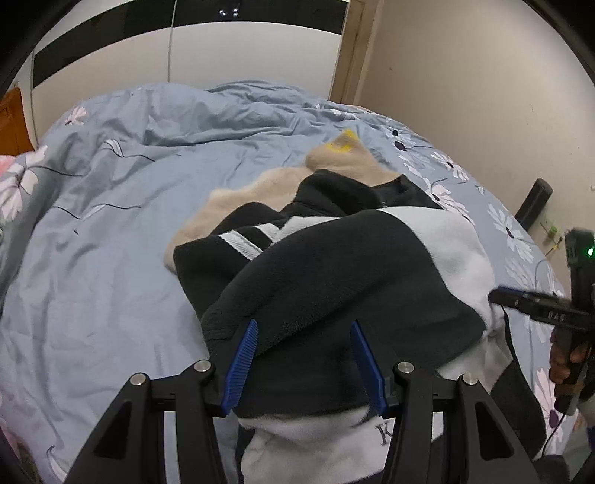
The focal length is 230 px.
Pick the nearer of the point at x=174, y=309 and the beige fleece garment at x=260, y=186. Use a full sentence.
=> For the point at x=174, y=309 versus the beige fleece garment at x=260, y=186, closer to the camera is the point at x=174, y=309.
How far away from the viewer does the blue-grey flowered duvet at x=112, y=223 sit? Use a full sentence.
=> The distance from the camera to the blue-grey flowered duvet at x=112, y=223 is 25.2 centimeters.
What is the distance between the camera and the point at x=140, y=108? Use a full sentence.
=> The point at x=140, y=108 has a depth from the camera of 38.2 centimeters.
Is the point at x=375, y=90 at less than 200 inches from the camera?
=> Yep
